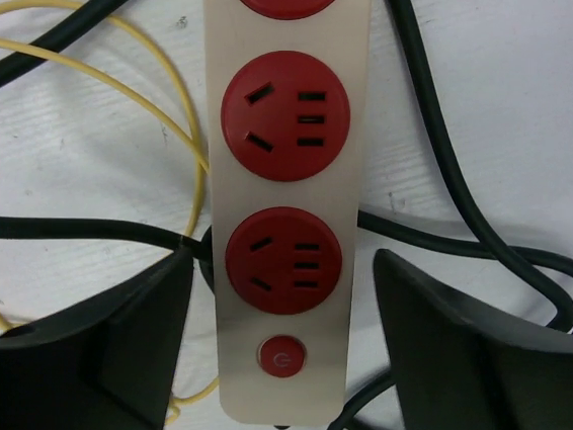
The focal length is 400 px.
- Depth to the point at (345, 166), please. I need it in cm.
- around 12.0 centimeters
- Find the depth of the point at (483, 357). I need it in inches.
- around 2.7 inches
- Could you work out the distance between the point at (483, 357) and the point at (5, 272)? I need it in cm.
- around 20.8 centimeters
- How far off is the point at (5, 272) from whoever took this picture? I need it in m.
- around 0.189 meters
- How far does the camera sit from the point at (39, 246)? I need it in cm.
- around 18.3 centimeters
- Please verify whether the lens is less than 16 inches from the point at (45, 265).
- yes
